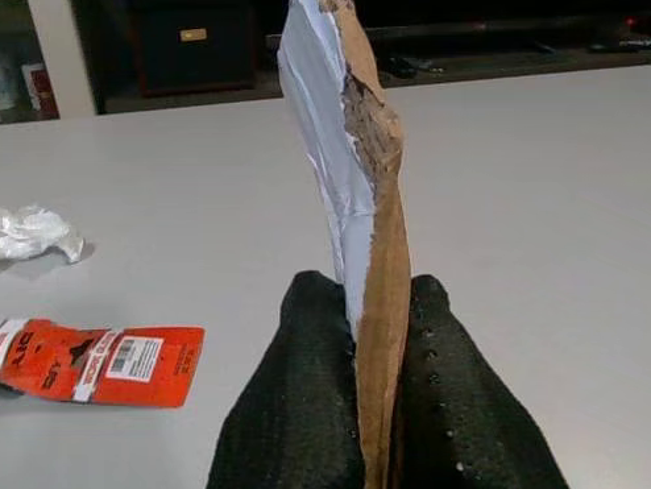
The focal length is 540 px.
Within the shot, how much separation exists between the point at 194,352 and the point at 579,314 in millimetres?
195

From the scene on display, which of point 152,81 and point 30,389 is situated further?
point 152,81

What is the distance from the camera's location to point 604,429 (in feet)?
0.697

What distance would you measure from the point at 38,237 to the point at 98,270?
5.4cm

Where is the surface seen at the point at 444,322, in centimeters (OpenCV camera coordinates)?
(1.6, 1.1, 7.3)

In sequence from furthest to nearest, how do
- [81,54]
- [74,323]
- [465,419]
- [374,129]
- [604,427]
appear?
1. [81,54]
2. [74,323]
3. [604,427]
4. [374,129]
5. [465,419]

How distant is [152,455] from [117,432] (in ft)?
0.064

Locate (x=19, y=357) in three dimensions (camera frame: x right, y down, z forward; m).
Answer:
(-0.139, 0.052, 0.239)

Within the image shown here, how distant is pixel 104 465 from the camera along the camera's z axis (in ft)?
0.654

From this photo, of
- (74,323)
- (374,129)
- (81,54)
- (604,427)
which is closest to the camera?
(374,129)

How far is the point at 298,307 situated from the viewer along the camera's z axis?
3.05 inches

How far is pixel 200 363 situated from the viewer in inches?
9.63

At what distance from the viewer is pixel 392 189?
7.3cm

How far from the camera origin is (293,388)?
61mm

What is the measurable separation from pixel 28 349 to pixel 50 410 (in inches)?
1.50

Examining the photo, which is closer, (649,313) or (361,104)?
(361,104)

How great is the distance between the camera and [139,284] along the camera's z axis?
30.2 centimetres

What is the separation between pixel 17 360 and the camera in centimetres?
23.8

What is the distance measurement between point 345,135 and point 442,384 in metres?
0.044

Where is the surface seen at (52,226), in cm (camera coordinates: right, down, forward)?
(-17.5, -1.2, 34.0)

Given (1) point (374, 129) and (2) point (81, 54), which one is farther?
(2) point (81, 54)

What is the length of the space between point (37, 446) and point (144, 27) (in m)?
0.915

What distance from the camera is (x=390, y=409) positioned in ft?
0.213
